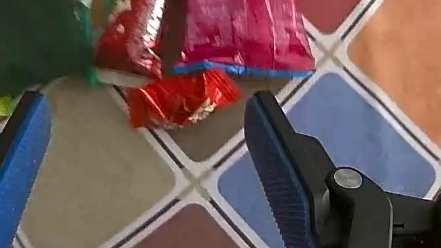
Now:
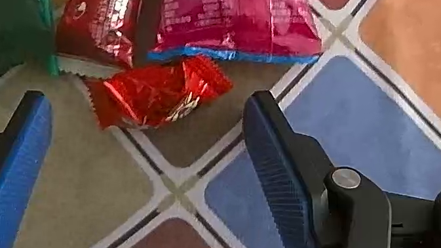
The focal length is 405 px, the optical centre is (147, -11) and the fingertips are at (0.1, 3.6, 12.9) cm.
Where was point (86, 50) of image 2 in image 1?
[123, 65]
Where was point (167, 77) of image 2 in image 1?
[190, 86]
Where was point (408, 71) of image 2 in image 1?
[389, 85]
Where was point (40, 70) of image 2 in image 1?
[80, 81]
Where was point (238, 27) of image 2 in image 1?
[247, 47]
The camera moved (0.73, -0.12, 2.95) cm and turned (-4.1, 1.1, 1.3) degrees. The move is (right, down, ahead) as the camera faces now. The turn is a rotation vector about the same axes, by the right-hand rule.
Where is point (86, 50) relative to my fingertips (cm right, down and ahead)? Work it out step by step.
Match in image 1: (123, 65)
Lens distortion: small
Corrected for the turn = (123, 65) rotated by (4.1, -1.1, -1.3) degrees = (117, 36)
Shift in x = 117 − 86 = 31 px
Pixels from centre = 117 − 147 = -30 px
Depth = (focal length × move right − pixels from centre × move ahead) ÷ shift = (405 × 0.73 − (-30) × 2.95) ÷ 31 = (295.65 − (-88.5)) ÷ 31 = 384.15 ÷ 31 = 12.4 cm
Right of the camera = (x − centre x) × depth ÷ focal length = (86 − 147) × 12.4 ÷ 405 = -1.9 cm
Down from the camera = (y − centre y) × depth ÷ focal length = (50 − (-11)) × 12.4 ÷ 405 = 1.9 cm
Offset = (right, down, depth) − fingertips = (-1.9, 1.9, 12.4) − (0.1, 3.6, 12.9) = (-2.0, -1.7, -0.5) cm
Between the fingers? no
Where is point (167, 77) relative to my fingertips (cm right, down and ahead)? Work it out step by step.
Match in image 1: (190, 86)
Lens distortion: small
Corrected for the turn = (190, 86) rotated by (4.1, -1.1, -1.3) degrees = (183, 55)
Shift in y = 55 − 77 = -22 px
Pixels from centre = 55 − (-11) = 66 px
Depth = (focal length × move down − pixels from centre × move ahead) ÷ shift = (405 × (-0.12) − 66 × 2.95) ÷ (-22) = (-48.6 − 194.7) ÷ (-22) = -243.3 ÷ (-22) = 11.1 cm
Right of the camera = (x − centre x) × depth ÷ focal length = (167 − 147) × 11.1 ÷ 405 = 0.5 cm
Down from the camera = (y − centre y) × depth ÷ focal length = (77 − (-11)) × 11.1 ÷ 405 = 2.4 cm
Offset = (right, down, depth) − fingertips = (0.5, 2.4, 11.1) − (0.1, 3.6, 12.9) = (0.4, -1.2, -1.8) cm
Between the fingers? maybe
